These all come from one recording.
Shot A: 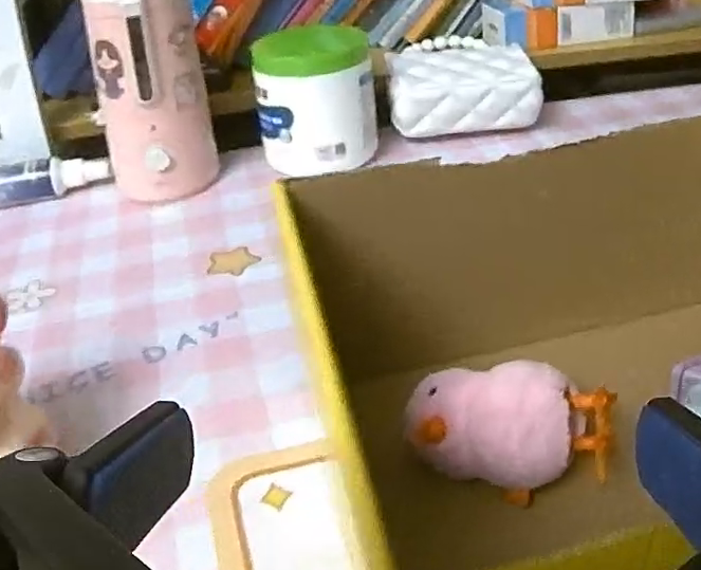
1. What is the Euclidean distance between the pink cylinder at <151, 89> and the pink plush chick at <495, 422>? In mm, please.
The segment joining the pink cylinder at <151, 89> and the pink plush chick at <495, 422> has a length of 372 mm.
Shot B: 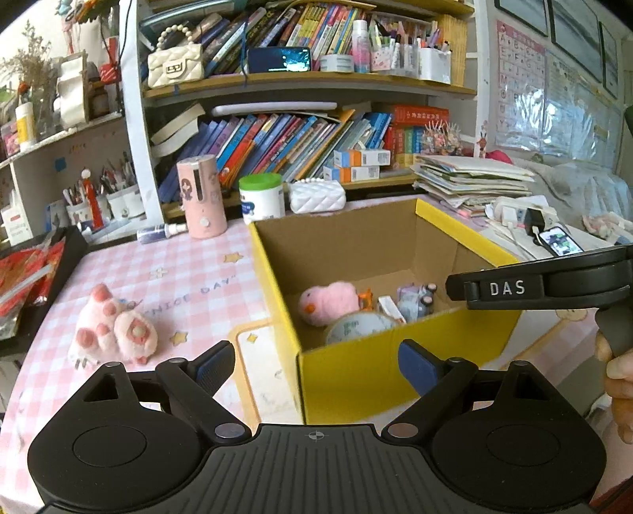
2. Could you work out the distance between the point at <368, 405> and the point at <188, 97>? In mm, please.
The actual distance between the point at <368, 405> and the point at <188, 97> is close to 705 mm.
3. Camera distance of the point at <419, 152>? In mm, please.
The point at <419, 152> appears at a camera distance of 888 mm.
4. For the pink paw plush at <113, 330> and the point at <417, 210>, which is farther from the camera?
As for the pink paw plush at <113, 330> and the point at <417, 210>, the farther away is the point at <417, 210>.
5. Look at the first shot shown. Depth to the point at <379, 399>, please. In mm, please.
The scene depth at the point at <379, 399> is 393 mm.
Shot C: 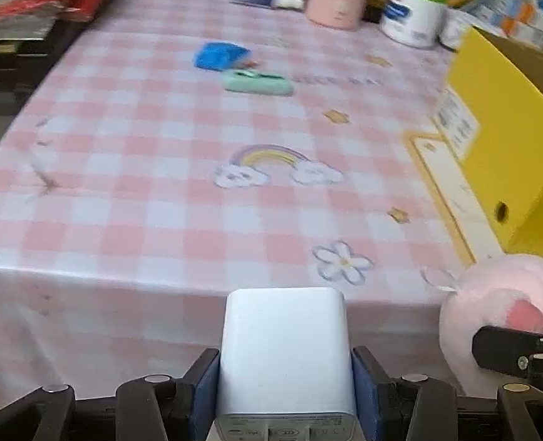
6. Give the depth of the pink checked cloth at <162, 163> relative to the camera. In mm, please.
The pink checked cloth at <162, 163> has a depth from the camera of 355 mm.
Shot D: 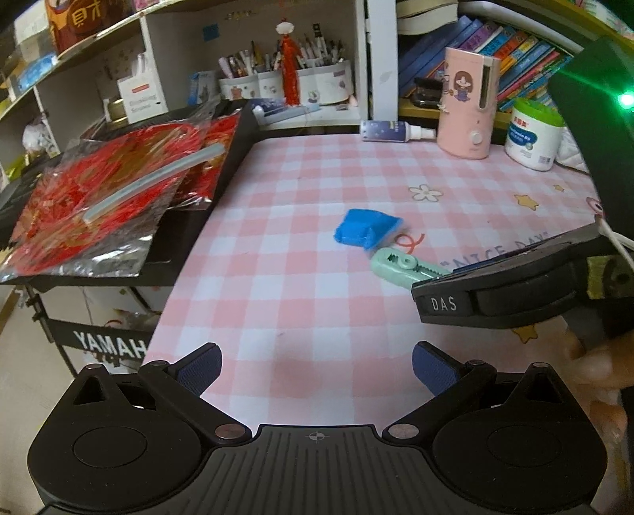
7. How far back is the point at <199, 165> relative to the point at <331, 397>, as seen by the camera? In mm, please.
The range offset of the point at <199, 165> beyond the point at <331, 397> is 139 mm.
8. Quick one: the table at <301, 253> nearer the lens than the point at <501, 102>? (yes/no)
Yes
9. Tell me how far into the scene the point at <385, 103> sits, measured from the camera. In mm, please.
From where the picture was taken, the point at <385, 103> is about 408 mm away.
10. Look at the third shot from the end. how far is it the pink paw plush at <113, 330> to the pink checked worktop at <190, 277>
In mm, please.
The direct distance between the pink paw plush at <113, 330> and the pink checked worktop at <190, 277> works out to 203 mm.
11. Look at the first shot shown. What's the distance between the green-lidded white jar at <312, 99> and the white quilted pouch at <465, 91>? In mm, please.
The distance from the green-lidded white jar at <312, 99> to the white quilted pouch at <465, 91> is 133 mm.
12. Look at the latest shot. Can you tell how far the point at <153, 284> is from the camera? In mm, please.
The picture puts the point at <153, 284> at a depth of 285 mm.
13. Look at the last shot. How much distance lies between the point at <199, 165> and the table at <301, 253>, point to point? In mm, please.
As the crow flies, the point at <199, 165> to the table at <301, 253> is 175 mm.
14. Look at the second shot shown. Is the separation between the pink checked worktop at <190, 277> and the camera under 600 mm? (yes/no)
Yes
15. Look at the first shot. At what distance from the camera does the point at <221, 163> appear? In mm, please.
The point at <221, 163> appears at a camera distance of 659 mm.
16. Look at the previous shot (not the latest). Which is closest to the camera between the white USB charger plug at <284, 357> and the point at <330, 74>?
Measured from the camera, the closer of the white USB charger plug at <284, 357> and the point at <330, 74> is the white USB charger plug at <284, 357>.
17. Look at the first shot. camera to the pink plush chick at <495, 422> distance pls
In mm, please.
The picture puts the pink plush chick at <495, 422> at a depth of 314 mm.
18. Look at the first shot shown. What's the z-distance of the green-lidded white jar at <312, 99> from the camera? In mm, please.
In camera coordinates, the green-lidded white jar at <312, 99> has a depth of 576 mm.
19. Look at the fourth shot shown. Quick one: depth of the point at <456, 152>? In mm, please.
The distance between the lens and the point at <456, 152> is 381 mm.
